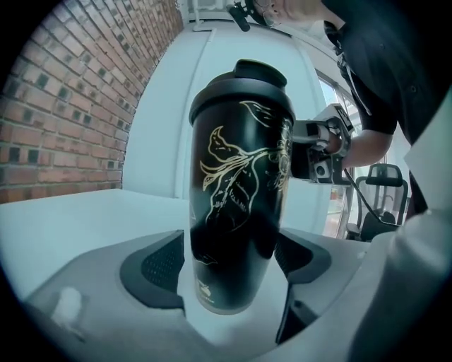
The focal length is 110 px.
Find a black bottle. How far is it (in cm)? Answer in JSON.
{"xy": [239, 190], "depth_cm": 6.9}
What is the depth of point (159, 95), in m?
0.515
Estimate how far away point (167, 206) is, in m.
0.475
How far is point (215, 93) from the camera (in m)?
0.067
